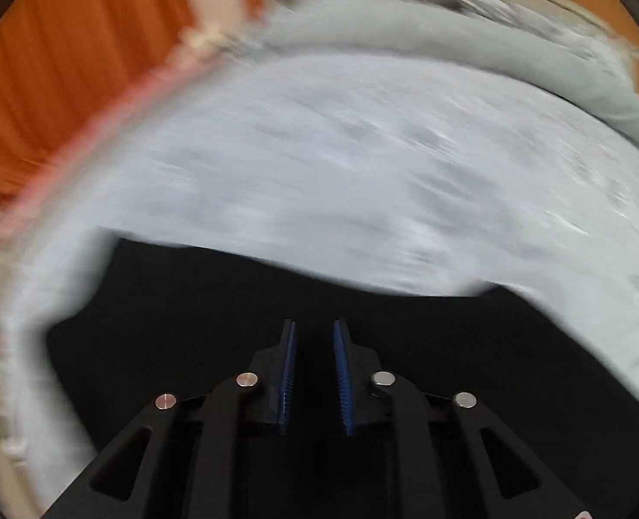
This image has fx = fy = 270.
Looking at this photo, what's the depth of the spot at x=104, y=313 in inches?
=> 6.2 inches
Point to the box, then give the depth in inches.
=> I can't tell, because I don't see any box.
distance camera the pants seen at x=184, y=317
(in inches)
=> 5.7 inches
